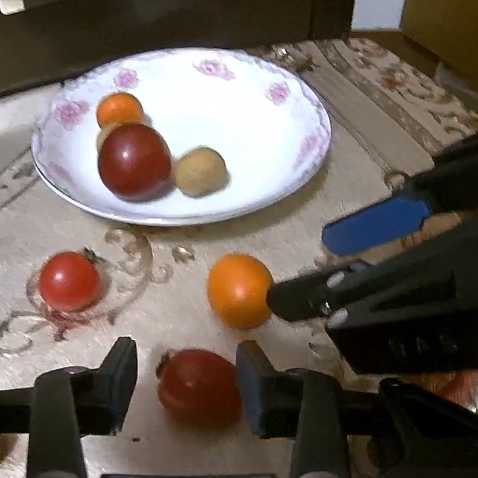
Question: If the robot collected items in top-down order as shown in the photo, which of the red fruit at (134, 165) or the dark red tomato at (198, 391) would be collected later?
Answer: The dark red tomato

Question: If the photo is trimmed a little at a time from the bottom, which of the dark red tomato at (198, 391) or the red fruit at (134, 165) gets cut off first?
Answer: The dark red tomato

